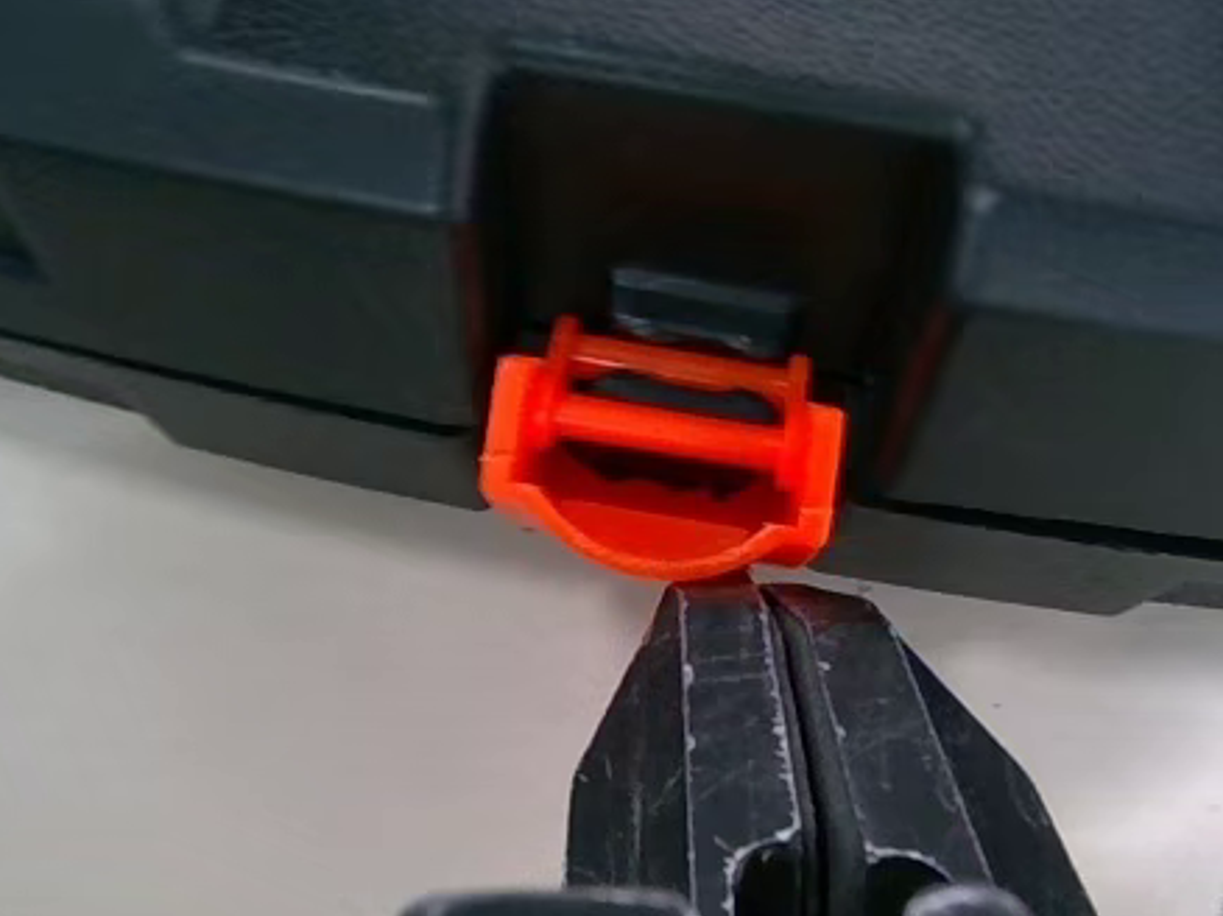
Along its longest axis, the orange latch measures 26 mm.
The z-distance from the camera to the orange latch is 87 mm.
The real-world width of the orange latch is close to 17 mm.
